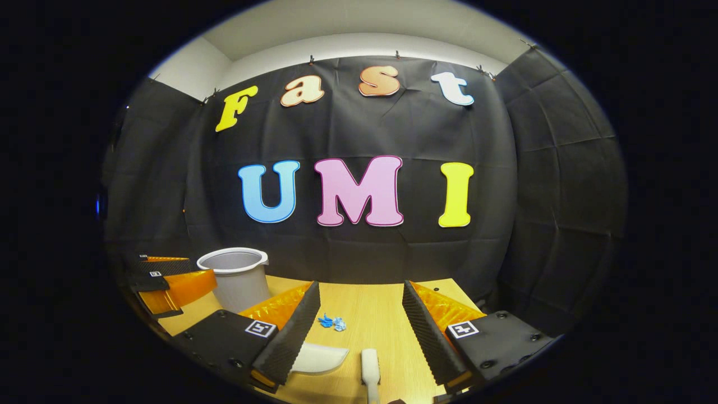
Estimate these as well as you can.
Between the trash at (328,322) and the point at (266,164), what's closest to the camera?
trash at (328,322)
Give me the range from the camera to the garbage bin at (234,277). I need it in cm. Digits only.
34.3
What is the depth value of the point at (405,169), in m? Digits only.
0.642
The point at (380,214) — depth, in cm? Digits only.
66.1
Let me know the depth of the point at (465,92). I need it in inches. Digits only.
23.6
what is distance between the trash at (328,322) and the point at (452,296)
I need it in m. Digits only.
0.466
